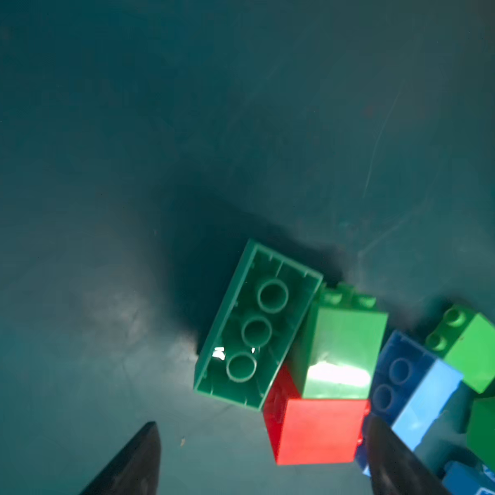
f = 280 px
Vertical direction of the red brick at 316,428 from the green brick at 342,351 in the frame: down
Looking at the red brick at 316,428, you'd find the gripper off to the left in this shot.
To sit at the horizontal centre of the frame, the green brick at 342,351 should move left.
